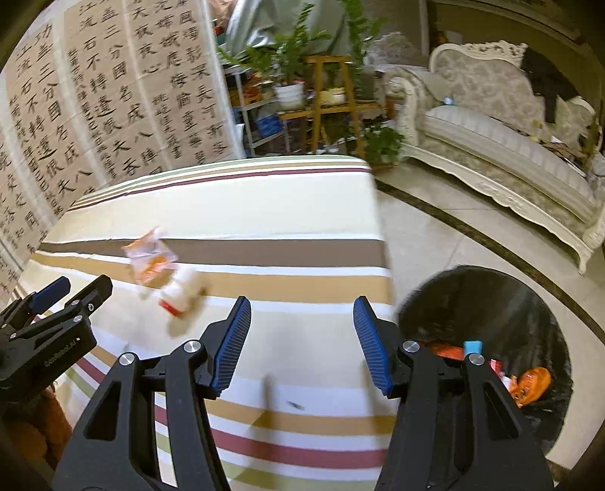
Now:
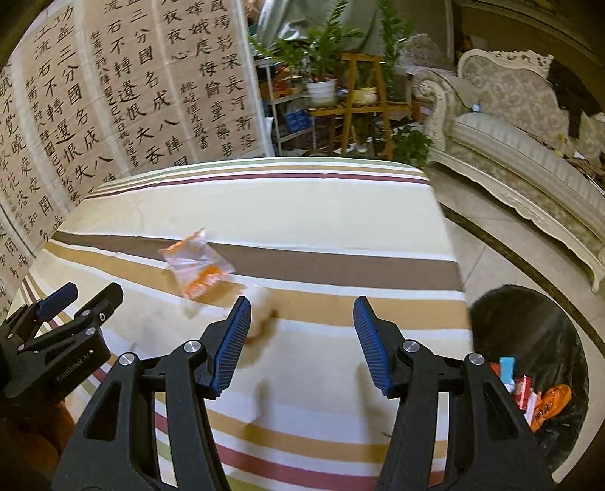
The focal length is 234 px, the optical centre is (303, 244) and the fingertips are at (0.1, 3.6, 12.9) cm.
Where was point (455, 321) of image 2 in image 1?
[374, 296]
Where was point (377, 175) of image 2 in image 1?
[316, 168]
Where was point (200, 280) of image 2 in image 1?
[150, 268]
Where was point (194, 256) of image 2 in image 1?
[149, 250]
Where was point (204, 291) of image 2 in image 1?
[153, 277]
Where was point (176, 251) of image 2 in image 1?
[135, 247]
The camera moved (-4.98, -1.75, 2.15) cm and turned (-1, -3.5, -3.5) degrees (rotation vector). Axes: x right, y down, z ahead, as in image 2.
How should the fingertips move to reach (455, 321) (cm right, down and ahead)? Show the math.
Same point in image 1: (374, 296)
Lens distortion: too large to triangulate
Depth by eye ≈ 13.3 cm
Right of the camera ≈ 10.7 cm
Down from the camera ≈ 5.4 cm
Offset = (right, down, depth) - fingertips = (10.7, 5.4, 13.3) - (0.1, 3.6, 12.9) = (10.6, 1.8, 0.4) cm
If I closed now, would that point be between the fingertips? no
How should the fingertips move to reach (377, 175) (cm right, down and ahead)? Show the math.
Same point in image 1: (316, 168)
Lens distortion: too large to triangulate
Depth by eye ≈ 27.0 cm
Right of the camera ≈ 9.2 cm
Down from the camera ≈ -8.6 cm
Offset = (right, down, depth) - fingertips = (9.2, -8.6, 27.0) - (0.1, 3.6, 12.9) = (9.1, -12.2, 14.1) cm
If I closed now, would that point be between the fingertips? no
